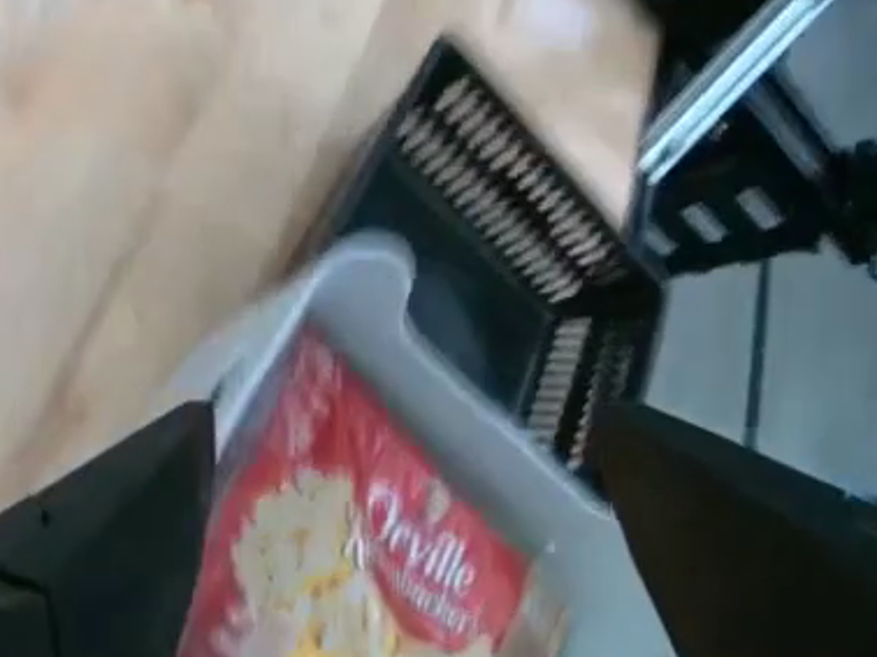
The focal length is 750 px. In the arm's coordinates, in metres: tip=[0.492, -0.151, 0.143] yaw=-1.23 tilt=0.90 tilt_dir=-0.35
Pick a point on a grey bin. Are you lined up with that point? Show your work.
Grey bin: at (367, 289)
Where the gripper would land if it went straight down: (65, 475)
Offset right in the image ≈ 0.051 m
Offset up in the image ≈ 0.048 m
Image right, in the arm's axes = (cos(yaw), sin(yaw)) = (cos(-1.23), sin(-1.23)) = (0.334, -0.942)
Image up, in the arm's axes = (-sin(yaw), cos(yaw)) = (0.942, 0.334)
Move = offset right · image right + offset up · image up = 0.051 · (0.334, -0.942) + 0.048 · (0.942, 0.334) = (0.062, -0.032) m
New position = tip + move = (0.492, -0.151) + (0.062, -0.032) = (0.554, -0.183) m
Length of the move = √(0.062² + (-0.032)²) = 0.070 m
Lined up (within 0.02 m)? 0.070 ≥ 0.02, so no
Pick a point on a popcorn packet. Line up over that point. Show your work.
Popcorn packet: at (356, 565)
Where the gripper would land if it went straight down: (65, 475)
Offset right in the image ≈ 0.069 m
Offset up in the image ≈ -0.023 m
Image right, in the arm's axes = (cos(yaw), sin(yaw)) = (cos(-1.23), sin(-1.23)) = (0.334, -0.942)
Image up, in the arm's axes = (-sin(yaw), cos(yaw)) = (0.942, 0.334)
Move = offset right · image right + offset up · image up = 0.069 · (0.334, -0.942) + (-0.023) · (0.942, 0.334) = (0.001, -0.073) m
New position = tip + move = (0.492, -0.151) + (0.001, -0.073) = (0.493, -0.224) m
Length of the move = √(0.001² + (-0.073)²) = 0.073 m
Lined up before moving (within 0.02 m)? 0.073 ≥ 0.02, so no
